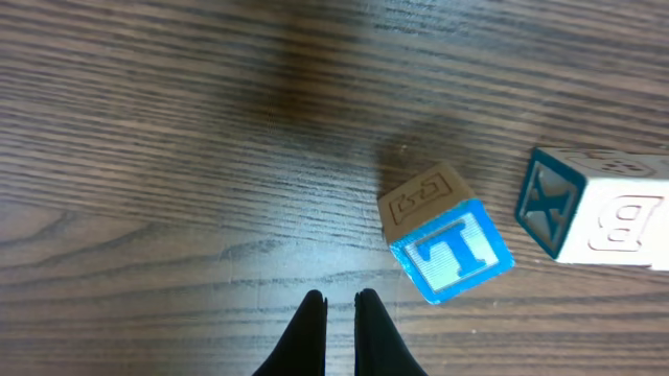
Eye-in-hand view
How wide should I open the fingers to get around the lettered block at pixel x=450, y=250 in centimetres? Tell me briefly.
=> 2.9 cm or so.
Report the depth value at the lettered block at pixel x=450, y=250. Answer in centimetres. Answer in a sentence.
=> It's roughly 10.3 cm from the lens.
